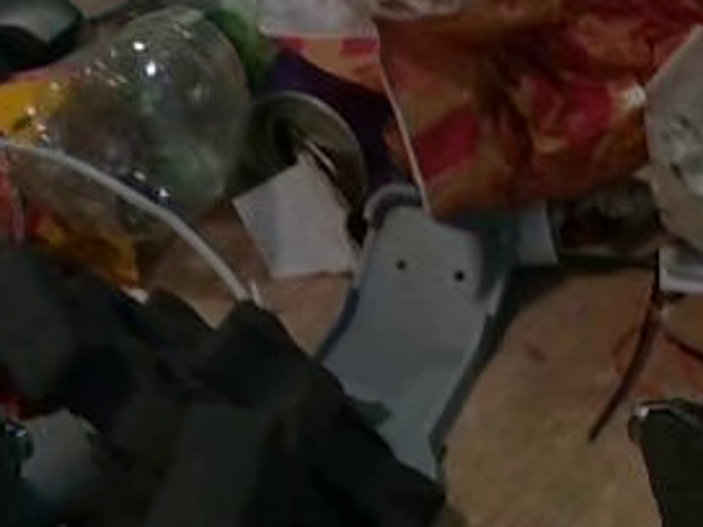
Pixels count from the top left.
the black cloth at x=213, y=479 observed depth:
19.3 cm.
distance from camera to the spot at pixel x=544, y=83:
29.4 cm.
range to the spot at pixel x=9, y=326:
23.7 cm.
